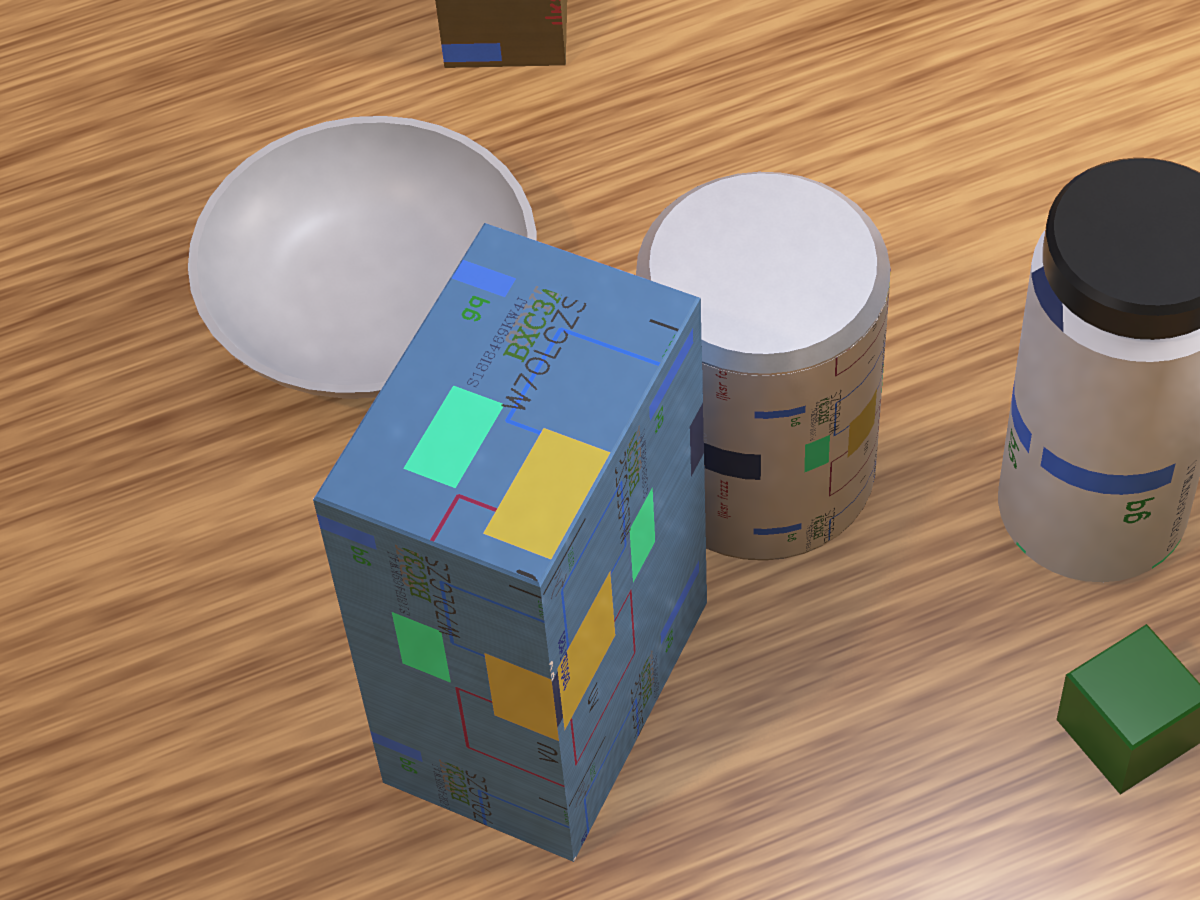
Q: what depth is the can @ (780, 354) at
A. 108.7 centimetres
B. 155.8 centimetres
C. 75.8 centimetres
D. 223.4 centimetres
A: C.
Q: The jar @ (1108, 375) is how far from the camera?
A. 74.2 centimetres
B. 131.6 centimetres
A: A.
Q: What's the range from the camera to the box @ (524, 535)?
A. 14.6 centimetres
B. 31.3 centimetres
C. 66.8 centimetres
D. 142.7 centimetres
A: C.
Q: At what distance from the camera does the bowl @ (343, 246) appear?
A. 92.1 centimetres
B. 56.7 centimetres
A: A.
